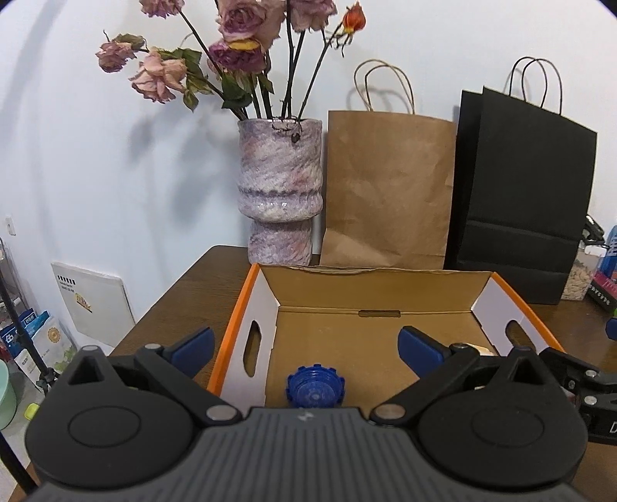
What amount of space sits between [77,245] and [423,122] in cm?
96.3

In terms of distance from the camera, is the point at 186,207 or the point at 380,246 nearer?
the point at 380,246

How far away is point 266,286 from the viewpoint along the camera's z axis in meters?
0.349

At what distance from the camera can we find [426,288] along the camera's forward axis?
0.358 metres

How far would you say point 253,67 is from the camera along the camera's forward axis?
27.6 cm

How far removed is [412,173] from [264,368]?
0.338 meters

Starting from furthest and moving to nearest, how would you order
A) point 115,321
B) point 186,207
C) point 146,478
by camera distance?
1. point 115,321
2. point 186,207
3. point 146,478

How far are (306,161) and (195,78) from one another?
0.647 ft

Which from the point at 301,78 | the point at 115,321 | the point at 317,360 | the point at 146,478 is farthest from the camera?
the point at 115,321

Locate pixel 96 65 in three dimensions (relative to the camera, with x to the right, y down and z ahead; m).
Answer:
(-0.516, -0.472, 0.441)

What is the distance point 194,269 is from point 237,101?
281 mm

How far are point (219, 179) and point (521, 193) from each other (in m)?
0.533

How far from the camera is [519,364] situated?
7.5 centimetres

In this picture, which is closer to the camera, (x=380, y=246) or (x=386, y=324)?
(x=386, y=324)

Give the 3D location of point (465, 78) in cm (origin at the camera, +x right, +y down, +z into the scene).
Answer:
(27.2, -30.7, 36.9)

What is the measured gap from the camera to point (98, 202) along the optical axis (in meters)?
0.607

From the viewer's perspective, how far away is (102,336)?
84.1cm

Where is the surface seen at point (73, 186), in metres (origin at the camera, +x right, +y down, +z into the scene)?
(-0.666, -0.203, 0.600)

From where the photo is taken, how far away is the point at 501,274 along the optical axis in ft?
1.274

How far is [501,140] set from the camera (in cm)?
31.6

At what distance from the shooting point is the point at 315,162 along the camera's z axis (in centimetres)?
40.0

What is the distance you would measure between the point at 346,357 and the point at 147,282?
610mm
